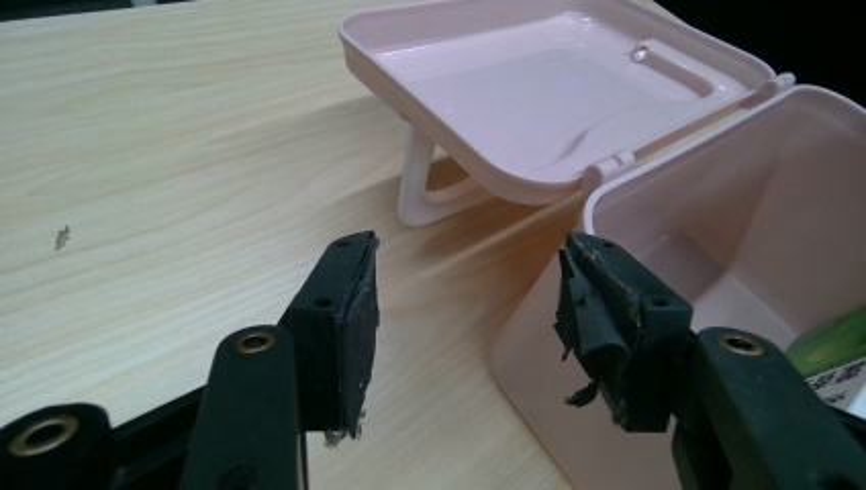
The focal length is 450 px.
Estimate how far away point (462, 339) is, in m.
0.252
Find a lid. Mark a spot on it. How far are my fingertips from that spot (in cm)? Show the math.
Where the fingertips would meet: at (470, 274), depth: about 11.4 cm
Lid: at (548, 86), depth: about 26.1 cm
Ahead = object depth - fingertip depth = 26.1 - 11.4 = 14.7 cm
Right of the fingertips: about 5.8 cm
Down from the fingertips: about -10.1 cm
Distance = sqrt(ahead^2 + right^2 + down^2) = sqrt(14.7^2 + 5.8^2 + (-10.1)^2) = 18.8 cm
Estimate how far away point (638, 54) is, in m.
0.295
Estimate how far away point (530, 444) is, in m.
0.226
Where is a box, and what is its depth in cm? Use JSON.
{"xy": [574, 94], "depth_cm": 25.9}
